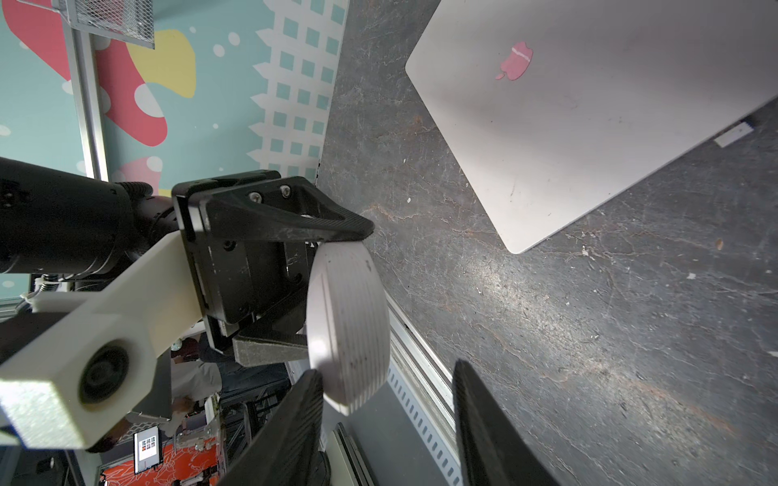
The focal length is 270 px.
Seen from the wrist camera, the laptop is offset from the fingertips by 178 mm to the right.
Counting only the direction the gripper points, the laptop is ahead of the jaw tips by 189 mm.
